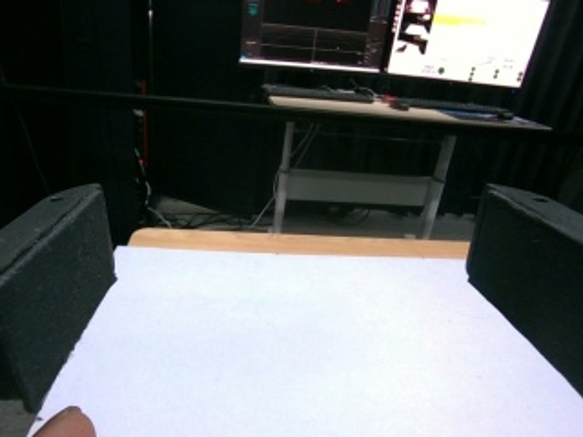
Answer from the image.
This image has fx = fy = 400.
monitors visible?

yes

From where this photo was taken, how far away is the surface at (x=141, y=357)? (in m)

0.32 metres

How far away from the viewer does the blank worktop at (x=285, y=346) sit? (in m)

0.35 metres

